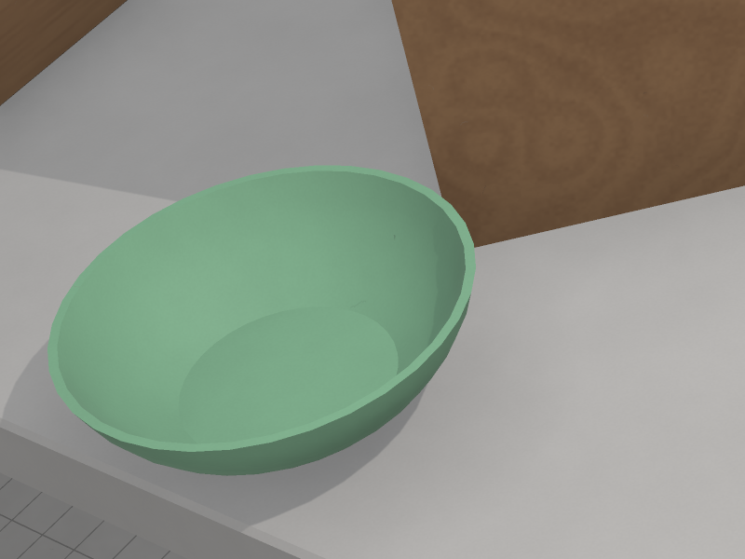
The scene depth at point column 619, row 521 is 52 cm.
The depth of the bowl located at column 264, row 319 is 61 cm.
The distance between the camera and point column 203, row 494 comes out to 56 cm.
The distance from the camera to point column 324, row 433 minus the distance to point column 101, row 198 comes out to -18 cm.
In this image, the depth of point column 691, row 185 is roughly 62 cm.
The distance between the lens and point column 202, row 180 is 69 cm.
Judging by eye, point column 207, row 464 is 53 cm from the camera.
